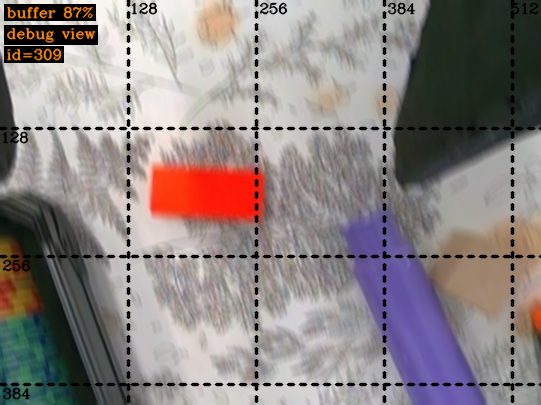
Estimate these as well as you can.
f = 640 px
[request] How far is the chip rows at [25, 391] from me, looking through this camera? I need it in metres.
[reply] That's 0.275 m.
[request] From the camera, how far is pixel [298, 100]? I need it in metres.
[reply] It's about 0.324 m away.
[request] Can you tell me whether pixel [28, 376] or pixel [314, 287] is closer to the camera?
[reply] Pixel [28, 376] sits closer.
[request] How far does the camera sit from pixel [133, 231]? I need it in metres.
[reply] Approximately 0.321 m.
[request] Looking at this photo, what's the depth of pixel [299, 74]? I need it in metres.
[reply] It's 0.324 m away.
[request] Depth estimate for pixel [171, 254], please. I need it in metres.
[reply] 0.322 m.
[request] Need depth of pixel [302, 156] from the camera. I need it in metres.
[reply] Around 0.325 m.
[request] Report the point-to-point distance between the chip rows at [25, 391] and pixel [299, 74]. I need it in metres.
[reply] Just about 0.201 m.
